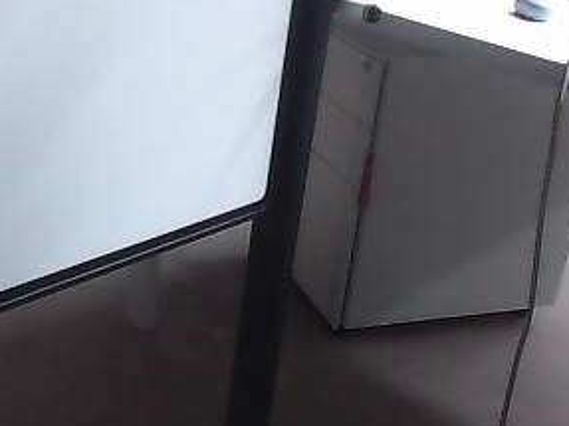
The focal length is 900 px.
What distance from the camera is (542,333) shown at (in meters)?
2.074

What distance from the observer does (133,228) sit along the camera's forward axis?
26.61 inches

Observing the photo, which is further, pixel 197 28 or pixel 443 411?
pixel 443 411

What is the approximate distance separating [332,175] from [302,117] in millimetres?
1119

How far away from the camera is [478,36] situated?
1152mm

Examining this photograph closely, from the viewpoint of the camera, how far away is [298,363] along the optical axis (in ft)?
6.062

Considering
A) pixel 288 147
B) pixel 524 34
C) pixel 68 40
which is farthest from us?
pixel 524 34

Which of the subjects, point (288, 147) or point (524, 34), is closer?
point (288, 147)

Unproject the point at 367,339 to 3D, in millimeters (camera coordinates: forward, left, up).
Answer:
(1960, -178, -272)

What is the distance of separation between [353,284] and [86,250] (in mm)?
1310

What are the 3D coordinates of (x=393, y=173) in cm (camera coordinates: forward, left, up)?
(182.2, -21.8, 8.0)

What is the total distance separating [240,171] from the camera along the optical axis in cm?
75.2

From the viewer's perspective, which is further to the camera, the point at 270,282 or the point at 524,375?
the point at 524,375

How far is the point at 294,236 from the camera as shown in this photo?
82.7 cm

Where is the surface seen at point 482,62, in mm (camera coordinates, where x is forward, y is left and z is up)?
(1146, -248, 189)

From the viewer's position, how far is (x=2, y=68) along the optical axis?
0.528 m

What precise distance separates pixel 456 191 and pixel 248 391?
3.671ft

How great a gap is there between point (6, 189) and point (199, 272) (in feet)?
5.138

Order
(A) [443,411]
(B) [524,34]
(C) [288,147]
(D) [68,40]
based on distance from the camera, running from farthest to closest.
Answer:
1. (A) [443,411]
2. (B) [524,34]
3. (C) [288,147]
4. (D) [68,40]

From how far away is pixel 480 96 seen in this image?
1824mm

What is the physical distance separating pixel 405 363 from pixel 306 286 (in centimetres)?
28.7

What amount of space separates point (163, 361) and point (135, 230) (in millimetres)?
1159

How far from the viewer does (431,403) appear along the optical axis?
178.2 cm
